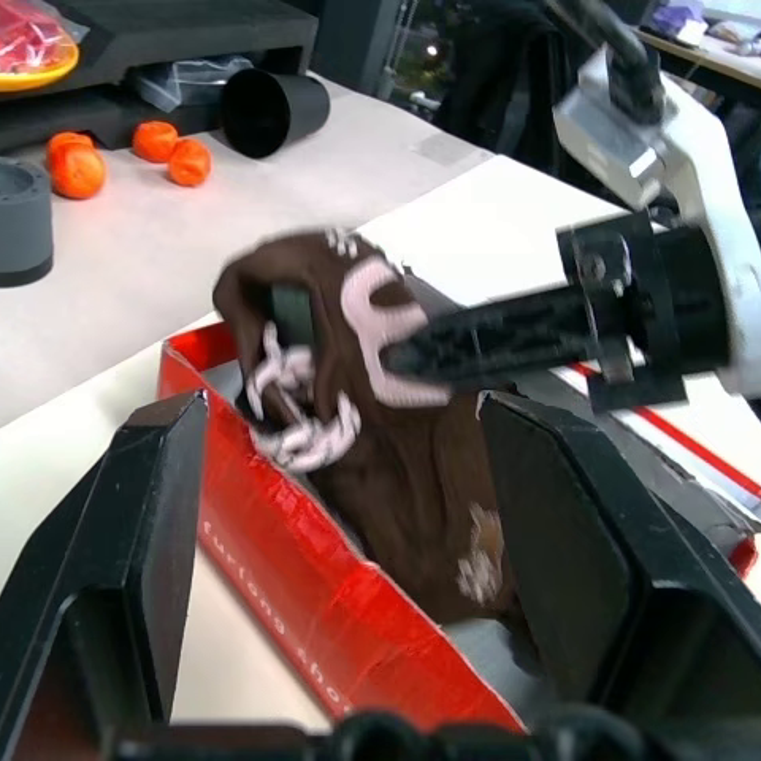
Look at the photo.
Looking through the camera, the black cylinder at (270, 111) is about 58.6 cm away.
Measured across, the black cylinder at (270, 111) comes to 6.5 cm.
